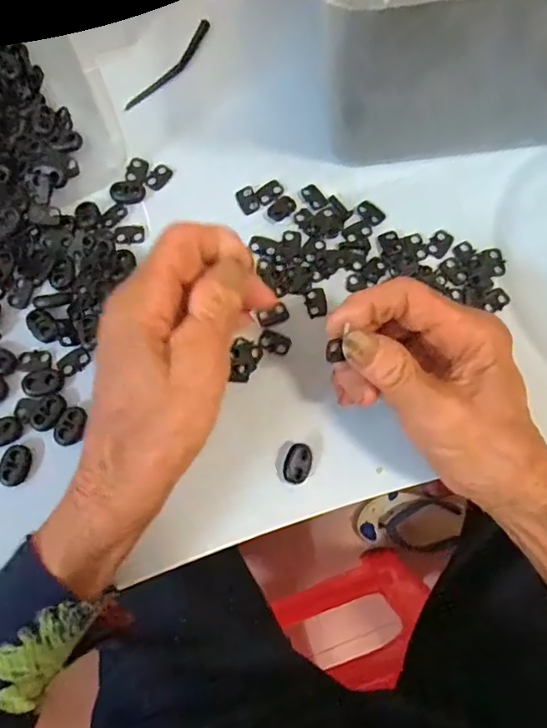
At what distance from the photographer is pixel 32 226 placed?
325mm

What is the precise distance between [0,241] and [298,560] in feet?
2.487

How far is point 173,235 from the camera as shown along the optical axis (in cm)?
23.4

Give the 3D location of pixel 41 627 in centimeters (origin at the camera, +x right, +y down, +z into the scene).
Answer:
(-9.2, 10.5, 21.5)

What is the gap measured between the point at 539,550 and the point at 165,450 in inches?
7.53

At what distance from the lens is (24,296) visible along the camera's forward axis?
320 mm

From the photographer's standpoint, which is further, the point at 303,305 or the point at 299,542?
the point at 299,542

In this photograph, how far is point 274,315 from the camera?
323 millimetres

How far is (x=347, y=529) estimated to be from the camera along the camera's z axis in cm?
95.5

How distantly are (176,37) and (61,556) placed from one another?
0.345 metres

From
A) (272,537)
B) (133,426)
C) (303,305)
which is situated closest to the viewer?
(133,426)

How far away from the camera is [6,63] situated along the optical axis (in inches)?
13.76

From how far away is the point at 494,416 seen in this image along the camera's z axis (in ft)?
0.779

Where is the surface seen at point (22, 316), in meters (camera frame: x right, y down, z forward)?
(-0.147, -0.028, 0.317)

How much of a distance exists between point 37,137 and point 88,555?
0.855 feet

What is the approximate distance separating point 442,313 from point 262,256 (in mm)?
126

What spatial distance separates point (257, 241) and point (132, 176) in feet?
0.300

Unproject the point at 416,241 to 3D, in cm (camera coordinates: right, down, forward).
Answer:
(8.8, -7.6, 33.4)

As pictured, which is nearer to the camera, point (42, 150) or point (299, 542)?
point (42, 150)

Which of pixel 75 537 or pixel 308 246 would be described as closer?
pixel 75 537

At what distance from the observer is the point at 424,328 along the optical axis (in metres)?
0.255

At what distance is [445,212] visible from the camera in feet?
1.118

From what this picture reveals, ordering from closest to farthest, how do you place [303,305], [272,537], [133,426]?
[133,426]
[303,305]
[272,537]
